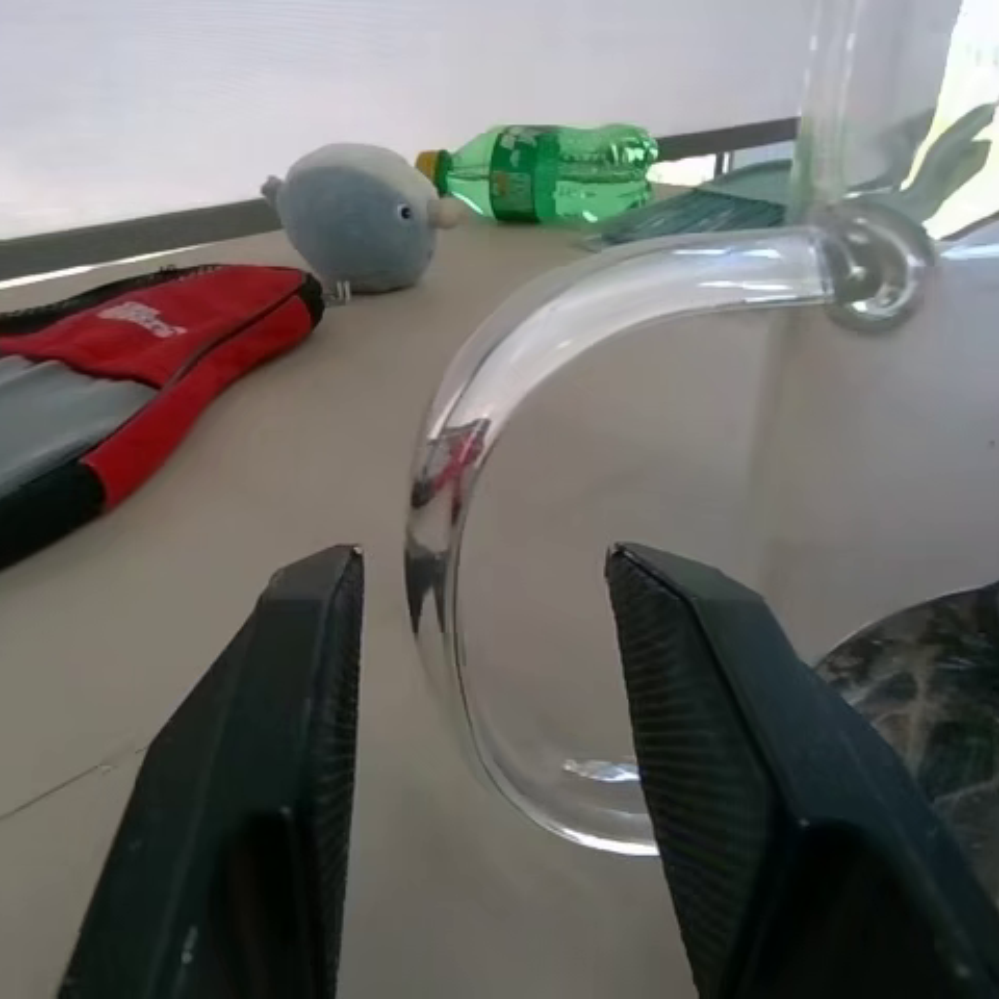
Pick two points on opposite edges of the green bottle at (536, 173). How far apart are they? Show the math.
Actual size ≈ 5.9 cm
Opposite edges: (536, 127), (536, 221)
Apparent size = 221 − 127 = 94 px
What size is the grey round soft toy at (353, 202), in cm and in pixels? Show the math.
Actual size ≈ 8.0 cm
Opposite edges: (309, 154), (419, 273)
Apparent size = √((419 − 309)² + (273 − 154)²) = 162 px
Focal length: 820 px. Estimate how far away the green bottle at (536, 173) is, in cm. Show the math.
Distance = focal length × actual size ÷ apparent size = 820 × 5.9 ÷ 94 = 51.5 cm
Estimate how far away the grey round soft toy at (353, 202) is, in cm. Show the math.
Distance = focal length × actual size ÷ apparent size = 820 × 8.0 ÷ 162 = 40.5 cm
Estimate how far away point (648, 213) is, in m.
0.500
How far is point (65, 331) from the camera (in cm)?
30.6
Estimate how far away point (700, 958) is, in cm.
7.0
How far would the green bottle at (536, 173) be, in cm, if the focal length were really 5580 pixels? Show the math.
Distance = focal length × actual size ÷ apparent size = 5580 × 5.9 ÷ 94 = 350.2 cm
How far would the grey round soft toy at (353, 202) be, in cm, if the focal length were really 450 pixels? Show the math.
Distance = focal length × actual size ÷ apparent size = 450 × 8.0 ÷ 162 = 22.2 cm
